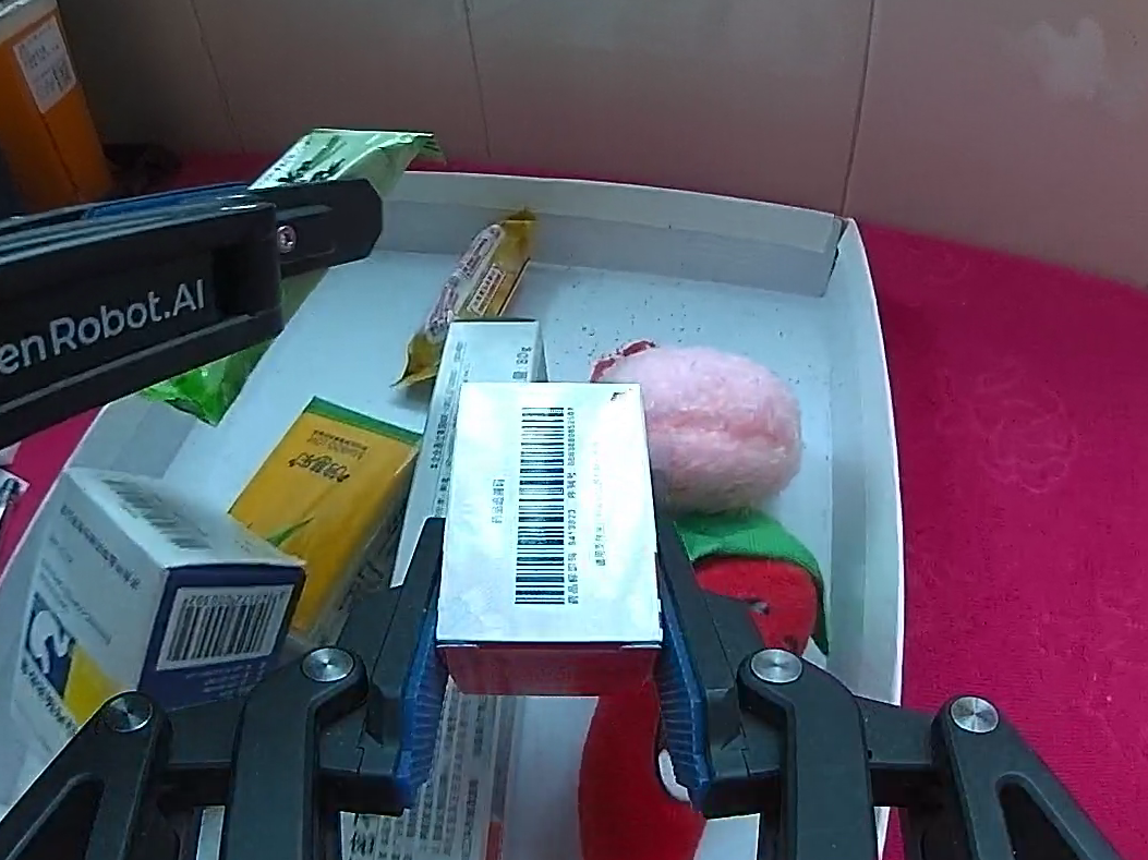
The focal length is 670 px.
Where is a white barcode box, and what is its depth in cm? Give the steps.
Position in the image: (552, 538)
Edges: (445, 538), (654, 538)
Apparent size = 654 - 445 = 209 px
Real size ≈ 3.1 cm
Depth = focal length * real size / apparent size = 670 * 3.1 / 209 = 9.9 cm
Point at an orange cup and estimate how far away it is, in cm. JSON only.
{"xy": [12, 71], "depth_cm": 26.2}
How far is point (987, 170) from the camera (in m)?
0.27
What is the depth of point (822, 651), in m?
0.17
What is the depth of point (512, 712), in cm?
15.1
